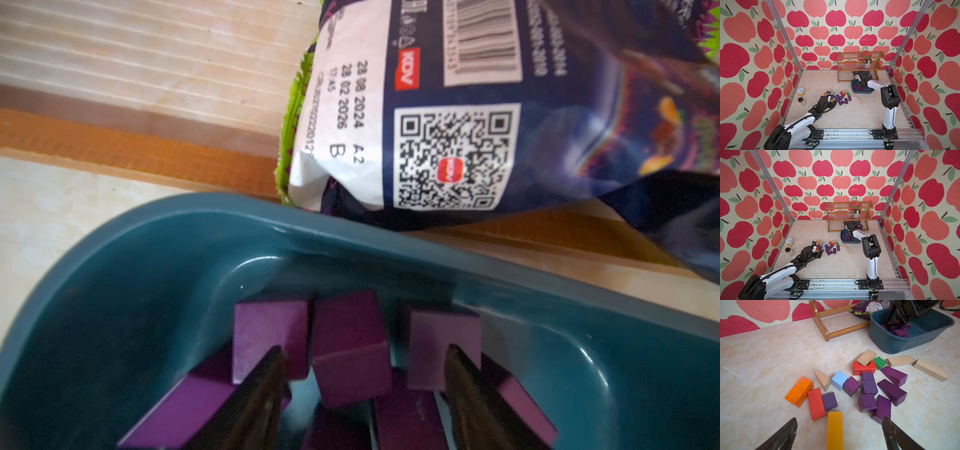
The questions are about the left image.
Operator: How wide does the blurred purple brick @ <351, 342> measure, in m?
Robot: 0.028 m
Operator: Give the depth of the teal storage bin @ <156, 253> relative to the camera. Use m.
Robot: 0.080 m
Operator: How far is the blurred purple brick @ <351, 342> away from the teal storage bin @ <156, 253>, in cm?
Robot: 7.0 cm
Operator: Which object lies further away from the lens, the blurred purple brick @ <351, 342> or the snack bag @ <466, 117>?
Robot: The blurred purple brick
